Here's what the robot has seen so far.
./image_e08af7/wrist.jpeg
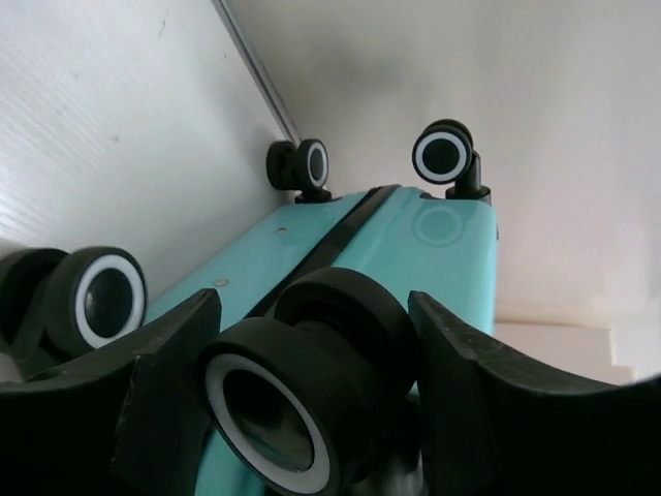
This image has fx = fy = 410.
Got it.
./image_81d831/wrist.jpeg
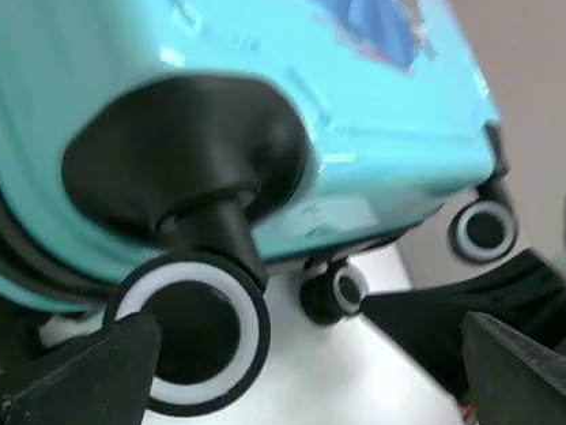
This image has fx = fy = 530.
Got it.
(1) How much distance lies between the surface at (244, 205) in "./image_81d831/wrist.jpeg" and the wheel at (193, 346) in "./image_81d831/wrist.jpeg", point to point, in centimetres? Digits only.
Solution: 6.1
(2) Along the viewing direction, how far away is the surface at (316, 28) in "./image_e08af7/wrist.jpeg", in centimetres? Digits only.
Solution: 37.4
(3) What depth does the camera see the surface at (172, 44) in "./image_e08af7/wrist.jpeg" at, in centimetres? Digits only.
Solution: 28.2
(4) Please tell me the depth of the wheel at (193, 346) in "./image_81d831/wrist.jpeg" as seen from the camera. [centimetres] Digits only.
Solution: 17.5
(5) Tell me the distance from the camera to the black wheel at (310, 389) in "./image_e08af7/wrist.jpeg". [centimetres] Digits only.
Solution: 9.5
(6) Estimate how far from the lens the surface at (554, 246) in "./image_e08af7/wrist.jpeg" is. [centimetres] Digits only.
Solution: 62.4
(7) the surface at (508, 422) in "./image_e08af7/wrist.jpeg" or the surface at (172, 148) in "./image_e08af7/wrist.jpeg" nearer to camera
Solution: surface at (508, 422) in "./image_e08af7/wrist.jpeg"
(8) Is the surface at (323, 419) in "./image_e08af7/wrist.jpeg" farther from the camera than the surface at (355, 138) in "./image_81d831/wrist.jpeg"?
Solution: no
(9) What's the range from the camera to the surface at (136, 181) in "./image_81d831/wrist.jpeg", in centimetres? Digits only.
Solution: 20.1
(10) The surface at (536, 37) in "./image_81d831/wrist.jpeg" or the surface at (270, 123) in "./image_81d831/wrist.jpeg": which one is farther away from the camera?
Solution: surface at (536, 37) in "./image_81d831/wrist.jpeg"
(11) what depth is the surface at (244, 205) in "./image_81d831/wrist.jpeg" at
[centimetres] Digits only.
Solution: 21.2
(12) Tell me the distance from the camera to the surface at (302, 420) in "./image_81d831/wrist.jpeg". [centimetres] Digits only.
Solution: 47.8
